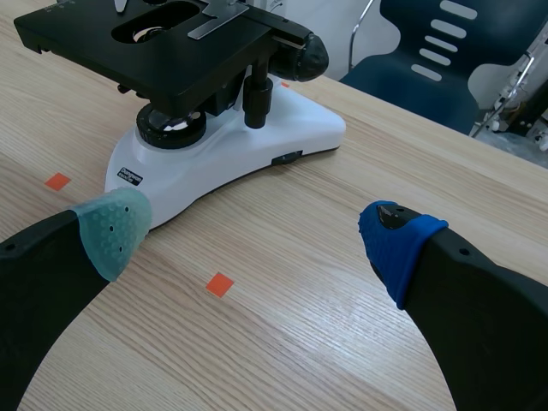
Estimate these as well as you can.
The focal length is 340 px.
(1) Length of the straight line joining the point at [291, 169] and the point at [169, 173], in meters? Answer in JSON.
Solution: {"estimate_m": 0.157}
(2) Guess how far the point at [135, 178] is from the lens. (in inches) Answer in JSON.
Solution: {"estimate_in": 12.0}
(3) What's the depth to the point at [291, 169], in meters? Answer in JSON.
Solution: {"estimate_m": 0.412}
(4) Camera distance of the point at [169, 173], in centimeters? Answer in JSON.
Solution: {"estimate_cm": 30.7}
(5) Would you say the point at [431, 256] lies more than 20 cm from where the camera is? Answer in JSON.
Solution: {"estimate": false}
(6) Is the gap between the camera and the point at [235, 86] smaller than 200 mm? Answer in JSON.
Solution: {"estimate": false}
